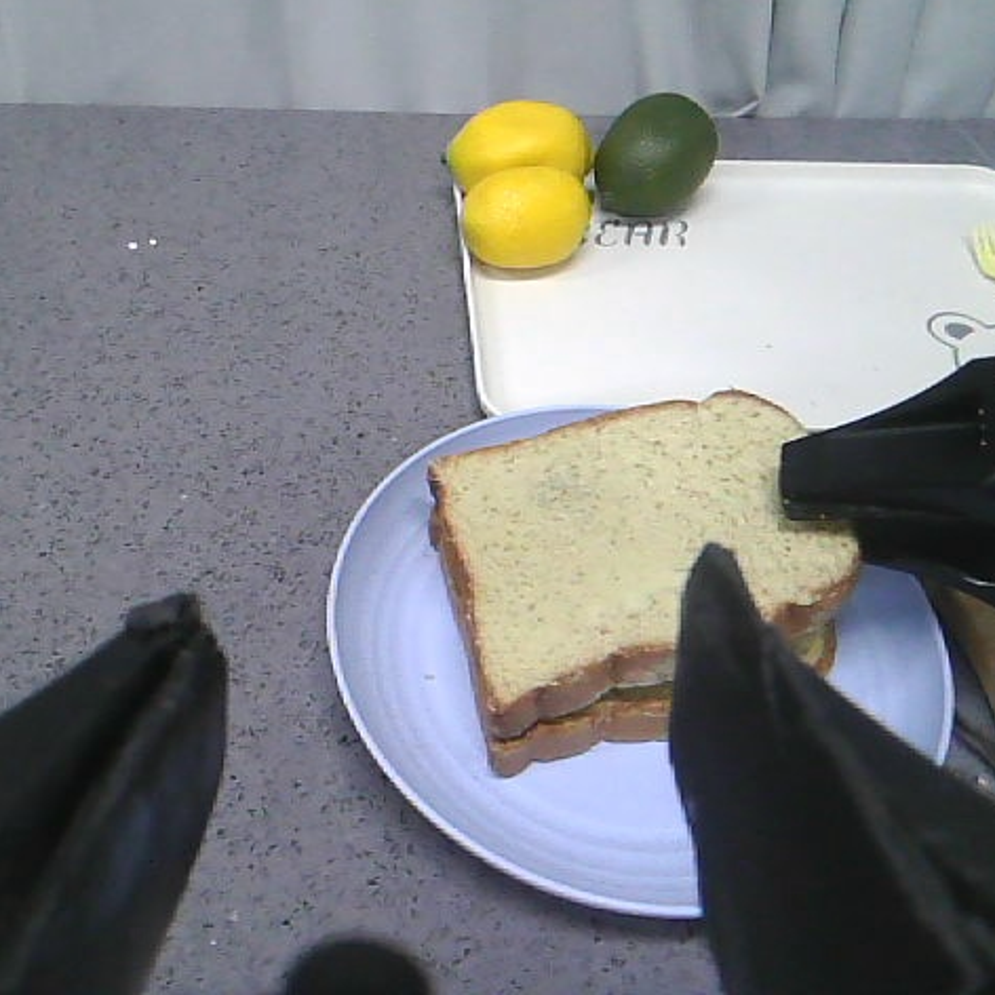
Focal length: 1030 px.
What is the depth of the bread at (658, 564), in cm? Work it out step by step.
Actual span ≈ 12.9 cm
Opposite edges: (458, 618), (808, 524)
Apparent span = sqrt((808 - 458)^2 + (618 - 524)^2) = 362 px
Distance = focal length * actual span / apparent span = 1030 * 12.9 / 362 = 36.7 cm
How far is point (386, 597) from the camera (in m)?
0.40
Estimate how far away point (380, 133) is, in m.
0.71
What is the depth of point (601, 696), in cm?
35.9
